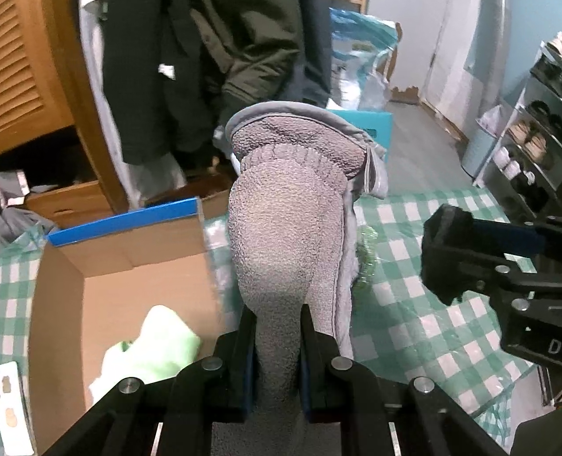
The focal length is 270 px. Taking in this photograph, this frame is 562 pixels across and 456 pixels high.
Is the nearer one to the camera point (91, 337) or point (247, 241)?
point (247, 241)

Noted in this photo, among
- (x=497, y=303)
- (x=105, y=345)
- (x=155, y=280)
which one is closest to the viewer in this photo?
(x=497, y=303)

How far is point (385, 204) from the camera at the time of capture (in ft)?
1.51

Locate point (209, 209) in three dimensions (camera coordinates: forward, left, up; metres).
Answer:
(0.746, 0.201, 0.054)

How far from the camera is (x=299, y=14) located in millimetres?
384

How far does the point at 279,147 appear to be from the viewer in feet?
0.40

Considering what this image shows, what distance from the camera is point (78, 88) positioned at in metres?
0.48

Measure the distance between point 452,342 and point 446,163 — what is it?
4.075 ft

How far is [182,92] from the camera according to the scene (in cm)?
49.0

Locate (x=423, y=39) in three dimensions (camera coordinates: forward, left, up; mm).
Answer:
(1270, -933, 1243)

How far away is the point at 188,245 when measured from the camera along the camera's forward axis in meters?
0.36

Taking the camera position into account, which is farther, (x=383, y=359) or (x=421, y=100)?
(x=421, y=100)

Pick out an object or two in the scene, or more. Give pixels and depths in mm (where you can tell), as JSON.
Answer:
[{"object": "white phone", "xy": [11, 412]}, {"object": "wooden louvred cabinet", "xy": [0, 58]}, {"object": "grey fleece glove", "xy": [292, 218], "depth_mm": 104}, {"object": "open cardboard box", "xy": [67, 279], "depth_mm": 290}, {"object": "shoe rack", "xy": [548, 129]}]

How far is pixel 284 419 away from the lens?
82 mm

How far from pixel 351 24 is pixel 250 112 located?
1.771 feet

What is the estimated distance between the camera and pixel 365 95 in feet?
1.87

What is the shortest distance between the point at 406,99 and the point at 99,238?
2.00 m

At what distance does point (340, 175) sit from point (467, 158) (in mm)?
1495
